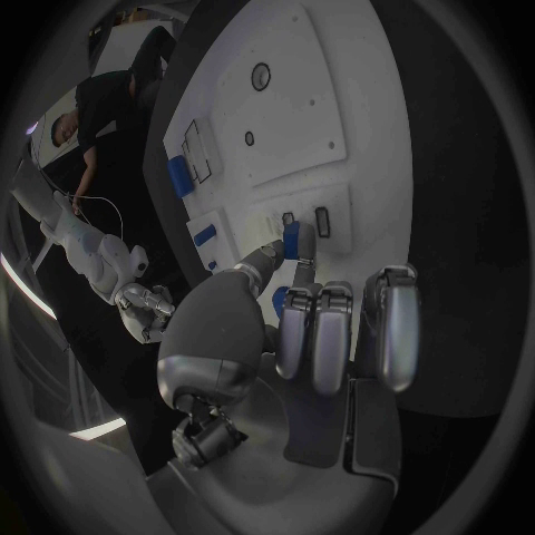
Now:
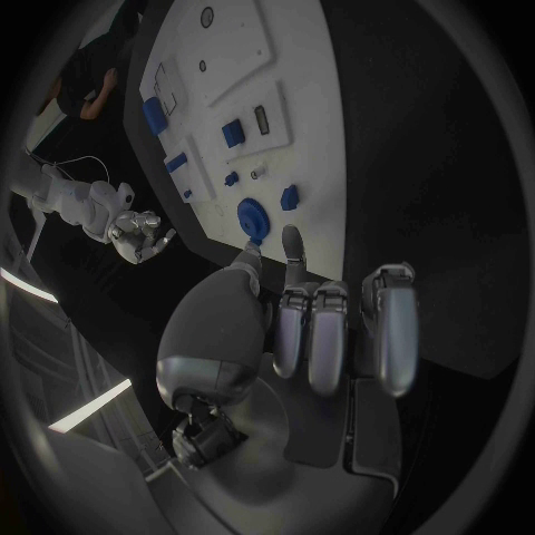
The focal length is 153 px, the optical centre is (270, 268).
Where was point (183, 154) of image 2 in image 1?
[212, 226]
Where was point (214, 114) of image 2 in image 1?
[257, 196]
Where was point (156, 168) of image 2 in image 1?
[177, 229]
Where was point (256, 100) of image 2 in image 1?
[319, 200]
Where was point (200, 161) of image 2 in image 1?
[231, 237]
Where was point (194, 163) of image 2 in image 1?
[225, 238]
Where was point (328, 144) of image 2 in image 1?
[390, 257]
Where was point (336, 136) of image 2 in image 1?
[399, 251]
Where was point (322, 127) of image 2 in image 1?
[388, 241]
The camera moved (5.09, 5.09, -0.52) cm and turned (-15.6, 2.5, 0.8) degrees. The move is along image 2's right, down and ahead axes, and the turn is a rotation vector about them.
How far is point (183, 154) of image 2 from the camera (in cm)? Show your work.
Same point in image 1: (212, 226)
Lens distortion: too large to triangulate
Depth ≈ 22.5 cm
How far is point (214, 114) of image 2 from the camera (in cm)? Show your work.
Same point in image 1: (257, 196)
Lens distortion: too large to triangulate
Depth ≈ 15.7 cm
